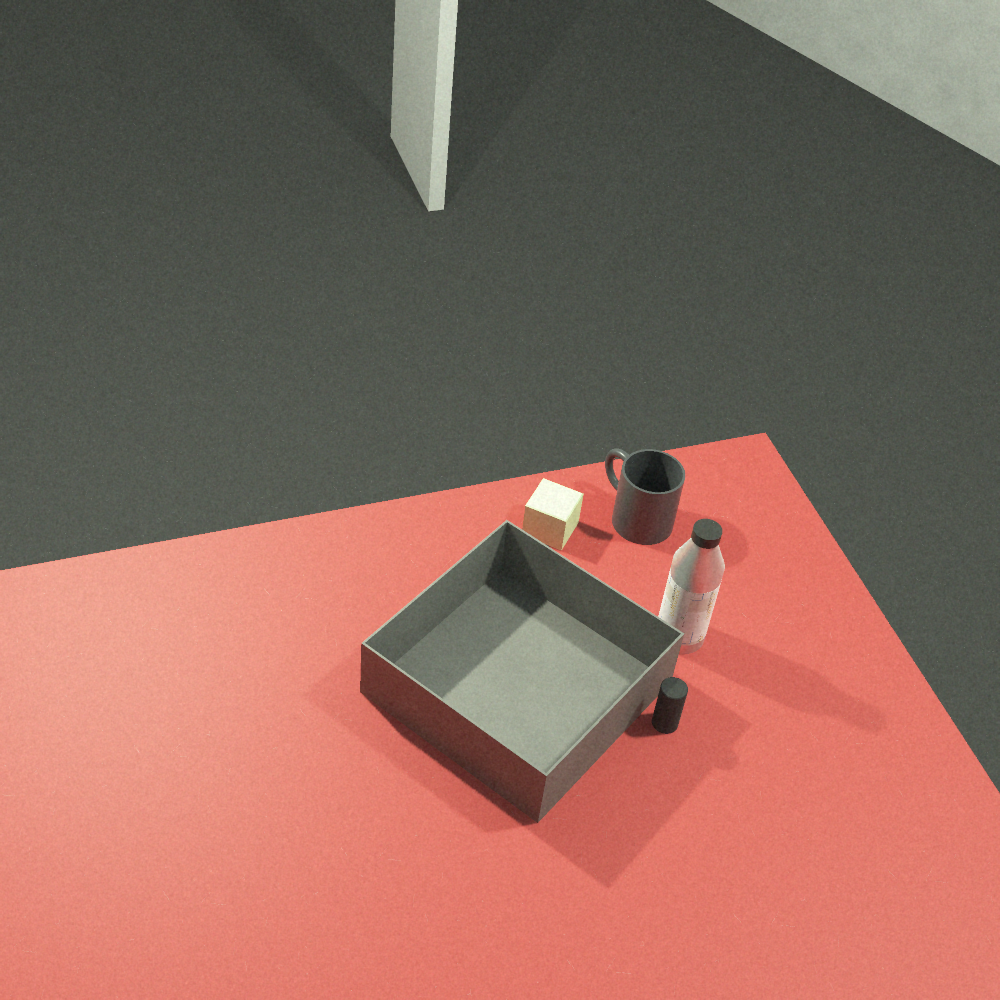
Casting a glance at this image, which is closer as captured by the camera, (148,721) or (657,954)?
(657,954)

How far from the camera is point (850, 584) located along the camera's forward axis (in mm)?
1705

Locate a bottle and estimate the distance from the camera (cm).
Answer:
[694,584], 153.2 cm

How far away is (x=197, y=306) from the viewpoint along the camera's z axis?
3.11 metres

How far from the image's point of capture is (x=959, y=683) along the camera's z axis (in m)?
2.58

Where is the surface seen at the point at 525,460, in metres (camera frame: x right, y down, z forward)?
(0.049, -0.076, 2.872)

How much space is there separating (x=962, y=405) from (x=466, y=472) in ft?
3.49

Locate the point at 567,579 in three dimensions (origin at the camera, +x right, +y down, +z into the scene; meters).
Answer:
(0.072, 0.085, 1.602)

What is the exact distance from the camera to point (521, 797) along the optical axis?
1.44 m

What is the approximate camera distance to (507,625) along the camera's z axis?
1.62 meters

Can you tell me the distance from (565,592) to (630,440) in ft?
4.43

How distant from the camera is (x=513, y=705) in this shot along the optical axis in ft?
5.06

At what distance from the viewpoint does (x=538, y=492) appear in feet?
5.56

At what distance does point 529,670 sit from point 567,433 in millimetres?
1398

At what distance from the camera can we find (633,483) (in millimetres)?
1743

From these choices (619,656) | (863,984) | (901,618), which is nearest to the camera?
(863,984)

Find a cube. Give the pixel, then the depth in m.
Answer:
(552, 513), 1.674 m

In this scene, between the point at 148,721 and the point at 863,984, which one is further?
the point at 148,721

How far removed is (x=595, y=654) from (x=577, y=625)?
0.04 meters
